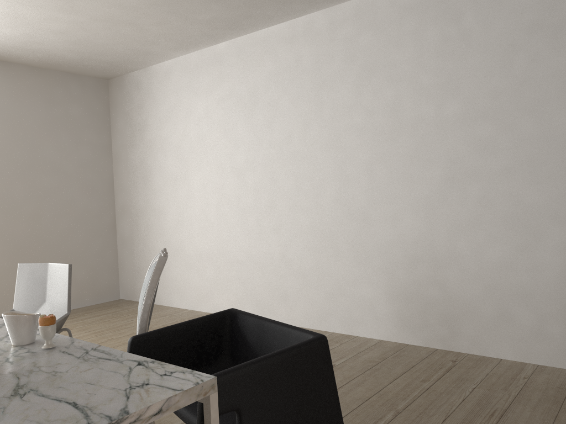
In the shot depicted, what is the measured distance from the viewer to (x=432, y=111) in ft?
10.2

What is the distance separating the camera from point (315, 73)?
11.9ft

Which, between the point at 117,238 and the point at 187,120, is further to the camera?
the point at 117,238

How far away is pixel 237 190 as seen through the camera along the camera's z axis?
4177 millimetres

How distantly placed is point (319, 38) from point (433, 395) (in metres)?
2.52

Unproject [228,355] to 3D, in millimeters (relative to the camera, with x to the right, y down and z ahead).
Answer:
(-211, 552, 1878)

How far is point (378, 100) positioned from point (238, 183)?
142 cm

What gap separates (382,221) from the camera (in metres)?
3.35

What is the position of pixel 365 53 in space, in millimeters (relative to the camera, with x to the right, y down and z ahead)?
(565, -1093, 3372)

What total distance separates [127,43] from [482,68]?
2.83 metres

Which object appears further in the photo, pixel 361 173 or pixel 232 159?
pixel 232 159

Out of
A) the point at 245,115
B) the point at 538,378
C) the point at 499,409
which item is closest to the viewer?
the point at 499,409

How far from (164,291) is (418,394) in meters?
3.03

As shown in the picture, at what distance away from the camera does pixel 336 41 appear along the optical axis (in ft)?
11.5

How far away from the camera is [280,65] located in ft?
12.6

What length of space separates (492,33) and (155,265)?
233 cm

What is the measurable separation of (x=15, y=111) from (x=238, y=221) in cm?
234

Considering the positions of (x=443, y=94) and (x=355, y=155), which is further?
(x=355, y=155)

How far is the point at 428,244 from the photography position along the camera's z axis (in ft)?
10.4

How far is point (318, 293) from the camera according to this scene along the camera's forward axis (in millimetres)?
3713

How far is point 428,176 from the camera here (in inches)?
124

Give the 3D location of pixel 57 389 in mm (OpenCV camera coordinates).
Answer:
(-535, 422, 1165)

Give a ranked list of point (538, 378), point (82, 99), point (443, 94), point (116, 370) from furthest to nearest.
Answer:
point (82, 99), point (443, 94), point (538, 378), point (116, 370)
